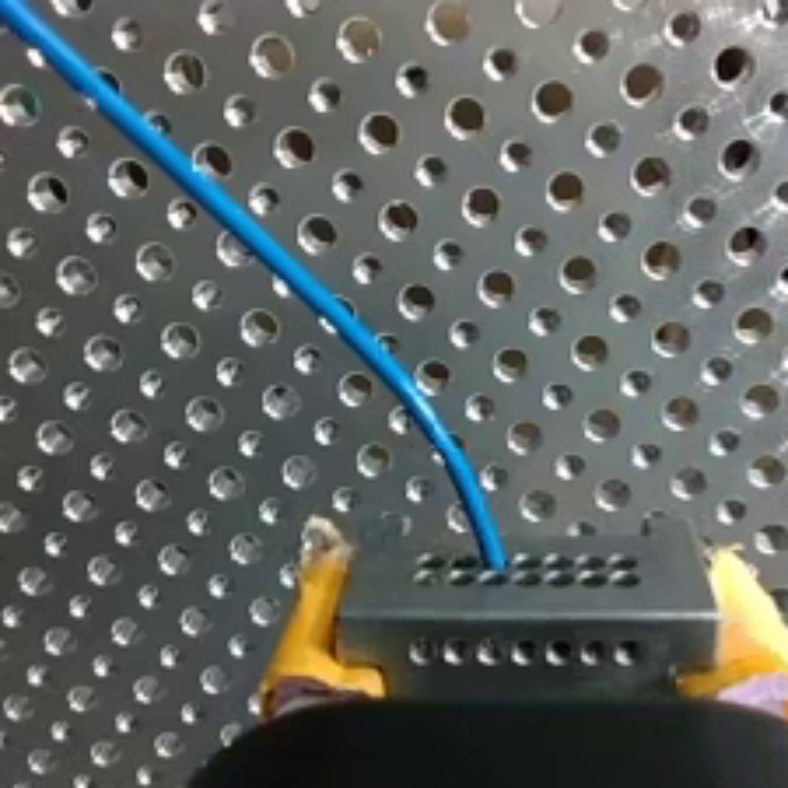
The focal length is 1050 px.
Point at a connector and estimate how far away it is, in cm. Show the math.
Location: (527, 583)
Edge pixels: (337, 627), (711, 604)
Size in pixels = √((711 − 337)² + (627 − 604)²) = 375 px
Real size ≈ 4.3 cm
Depth = focal length × real size ÷ size in pixels = 1050 × 4.3 ÷ 375 = 12.0 cm
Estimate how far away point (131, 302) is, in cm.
26.3
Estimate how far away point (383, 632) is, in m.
0.120
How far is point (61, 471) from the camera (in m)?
0.278
